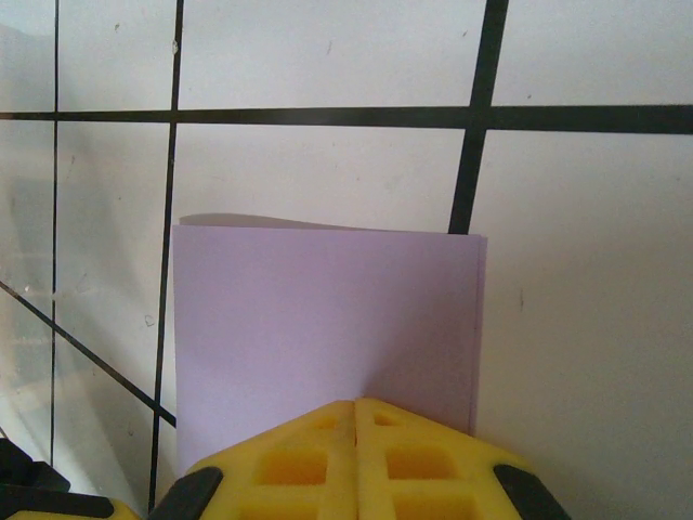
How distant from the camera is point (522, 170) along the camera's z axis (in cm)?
7.1

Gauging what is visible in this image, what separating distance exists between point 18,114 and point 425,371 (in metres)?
0.255

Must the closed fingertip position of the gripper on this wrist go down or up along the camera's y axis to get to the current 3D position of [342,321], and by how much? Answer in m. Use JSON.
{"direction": "up", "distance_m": 0.022}

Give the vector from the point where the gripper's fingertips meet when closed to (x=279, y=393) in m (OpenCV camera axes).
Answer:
(-0.019, -0.001, 0.017)

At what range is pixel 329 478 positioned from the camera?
0.201ft

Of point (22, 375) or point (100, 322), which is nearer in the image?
point (100, 322)

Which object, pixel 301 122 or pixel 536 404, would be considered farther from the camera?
pixel 301 122

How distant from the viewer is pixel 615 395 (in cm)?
6.5

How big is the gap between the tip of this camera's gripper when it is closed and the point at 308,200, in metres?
0.051

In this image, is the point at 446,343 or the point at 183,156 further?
the point at 183,156

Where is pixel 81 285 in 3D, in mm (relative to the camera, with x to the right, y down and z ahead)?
(-116, 9, 186)

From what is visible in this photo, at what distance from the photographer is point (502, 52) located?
2.83 inches

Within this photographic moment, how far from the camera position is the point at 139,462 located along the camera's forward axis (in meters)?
0.163

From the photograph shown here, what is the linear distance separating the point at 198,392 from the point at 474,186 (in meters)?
0.104

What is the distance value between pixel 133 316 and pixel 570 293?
0.480 ft

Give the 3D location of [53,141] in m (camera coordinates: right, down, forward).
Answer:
(-0.136, -0.057, 0.196)

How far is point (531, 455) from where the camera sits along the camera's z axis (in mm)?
73

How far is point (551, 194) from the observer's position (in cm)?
6.9

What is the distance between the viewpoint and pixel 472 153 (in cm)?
7.6

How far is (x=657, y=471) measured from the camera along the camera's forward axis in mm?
62

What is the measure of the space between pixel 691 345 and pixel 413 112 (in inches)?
2.32

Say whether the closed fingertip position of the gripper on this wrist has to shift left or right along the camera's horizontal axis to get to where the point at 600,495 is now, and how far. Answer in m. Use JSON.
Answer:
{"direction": "right", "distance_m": 0.038}

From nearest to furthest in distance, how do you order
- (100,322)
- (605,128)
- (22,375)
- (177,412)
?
(605,128) → (177,412) → (100,322) → (22,375)

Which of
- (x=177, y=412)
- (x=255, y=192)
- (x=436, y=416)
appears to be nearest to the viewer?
(x=436, y=416)

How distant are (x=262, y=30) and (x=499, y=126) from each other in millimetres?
68

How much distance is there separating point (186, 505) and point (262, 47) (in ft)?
0.331

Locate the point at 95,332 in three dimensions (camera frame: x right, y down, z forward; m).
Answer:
(-0.106, 0.028, 0.179)
